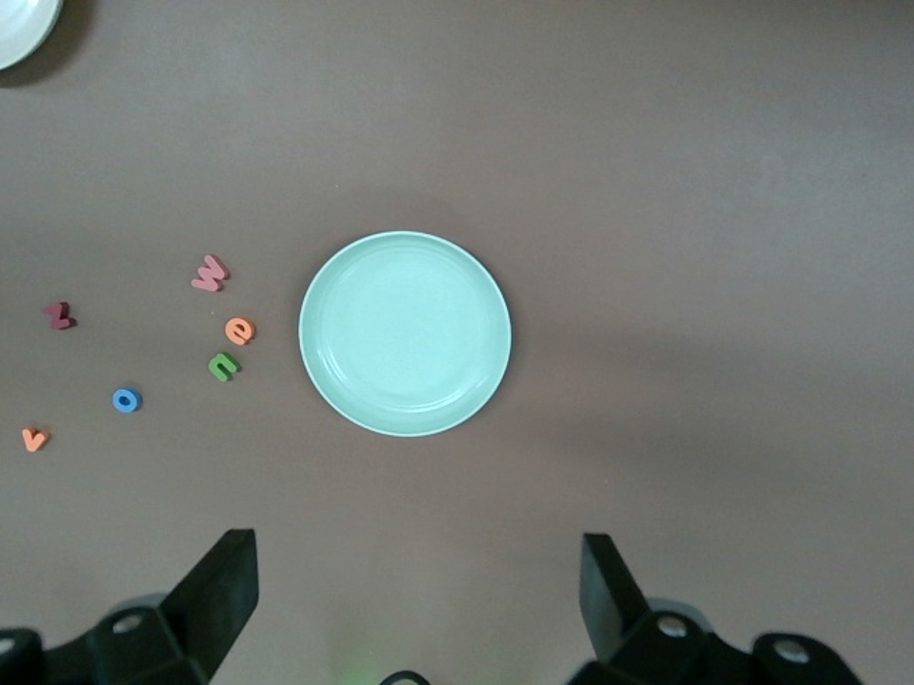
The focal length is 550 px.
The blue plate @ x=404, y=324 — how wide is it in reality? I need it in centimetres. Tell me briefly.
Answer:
It measures about 19.7 cm.
